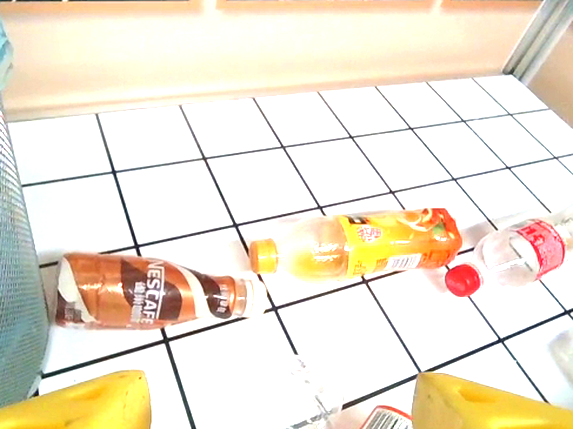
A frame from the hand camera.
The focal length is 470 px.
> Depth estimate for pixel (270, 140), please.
57 cm
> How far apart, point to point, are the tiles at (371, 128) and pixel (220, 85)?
21 cm
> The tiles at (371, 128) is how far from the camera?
63 cm
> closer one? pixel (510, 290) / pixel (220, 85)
Pixel (510, 290)
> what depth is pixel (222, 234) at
46 cm
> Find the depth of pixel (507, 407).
7 cm
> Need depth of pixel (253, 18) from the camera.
58 cm
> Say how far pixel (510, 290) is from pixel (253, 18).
43 cm
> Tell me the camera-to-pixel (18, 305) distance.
27 cm
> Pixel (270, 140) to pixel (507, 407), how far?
51 cm
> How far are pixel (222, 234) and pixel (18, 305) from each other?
22 cm
